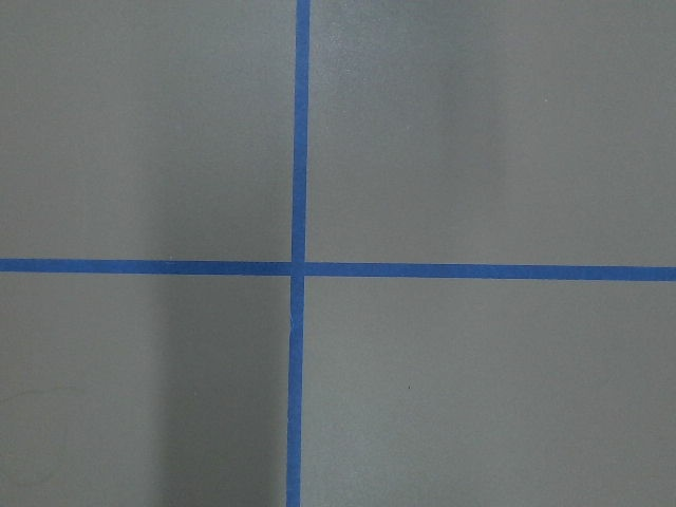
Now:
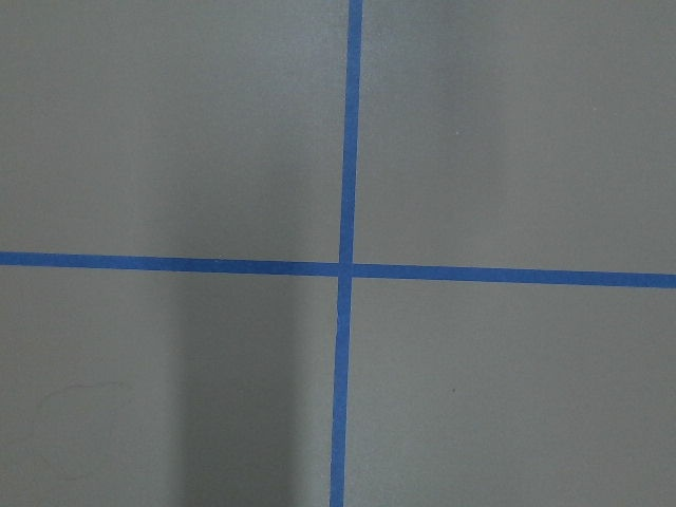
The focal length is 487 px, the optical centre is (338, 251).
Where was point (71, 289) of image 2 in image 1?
[21, 294]
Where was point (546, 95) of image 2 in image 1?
[497, 88]
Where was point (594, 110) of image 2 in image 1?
[545, 103]
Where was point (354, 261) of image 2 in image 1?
[307, 260]
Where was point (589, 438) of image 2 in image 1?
[545, 433]
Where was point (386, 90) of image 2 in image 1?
[335, 86]
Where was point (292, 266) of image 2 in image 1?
[243, 266]
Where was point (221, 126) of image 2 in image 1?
[169, 125]
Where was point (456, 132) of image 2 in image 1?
[407, 127]
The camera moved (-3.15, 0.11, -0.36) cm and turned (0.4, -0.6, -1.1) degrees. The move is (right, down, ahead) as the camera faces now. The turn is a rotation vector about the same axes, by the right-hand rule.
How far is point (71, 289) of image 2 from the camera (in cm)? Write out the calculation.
Match in image 1: (21, 294)
Lens distortion: small
With the camera's turn undone = (21, 294) rotated by (-0.4, 0.6, 1.1) degrees = (27, 291)
Shift in x = 27 − 71 = -44 px
Pixels from centre = 27 − 338 = -311 px
Depth = (focal length × move right − pixels from centre × move ahead) / shift = (487 × (-3.15) − (-311) × (-0.36)) / (-44) = (-1534.05 − 111.96) / (-44) = -1646.01 / (-44) = 37.4 cm
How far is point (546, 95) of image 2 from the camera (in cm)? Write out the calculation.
Match in image 1: (497, 88)
Lens distortion: small
With the camera's turn undone = (497, 88) rotated by (-0.4, 0.6, 1.1) degrees = (505, 94)
Shift in x = 505 − 546 = -41 px
Pixels from centre = 505 − 338 = 167 px
Depth = (focal length × move right − pixels from centre × move ahead) / shift = (487 × (-3.15) − 167 × (-0.36)) / (-41) = (-1534.05 − (-60.12)) / (-41) = -1473.93 / (-41) = 35.9 cm
